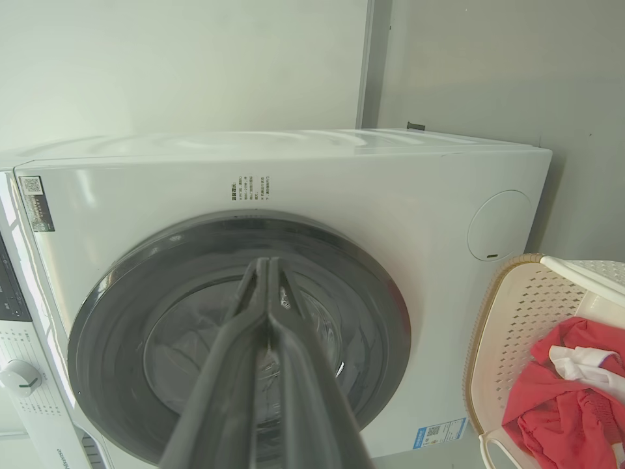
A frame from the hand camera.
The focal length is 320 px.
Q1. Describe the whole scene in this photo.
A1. A white front-loading washing machine with a dark round door appears turned sideways in the view, with a gray gripper in front of it. A light plastic basket holding red and white fabric sits beside the machine. Behind them are plain, pale surfaces.

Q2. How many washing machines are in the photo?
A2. There is one washing machine.

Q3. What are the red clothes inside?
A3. The red clothes are in a cream-colored plastic basket.

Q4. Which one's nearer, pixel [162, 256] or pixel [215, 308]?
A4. Pixel [162, 256].

